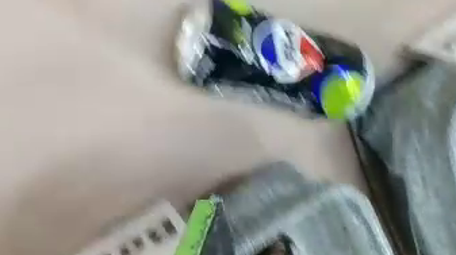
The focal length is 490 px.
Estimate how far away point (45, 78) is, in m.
0.301
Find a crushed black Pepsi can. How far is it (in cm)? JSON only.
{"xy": [236, 50], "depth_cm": 30.0}
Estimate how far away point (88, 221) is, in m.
0.306
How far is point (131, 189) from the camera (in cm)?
32.0
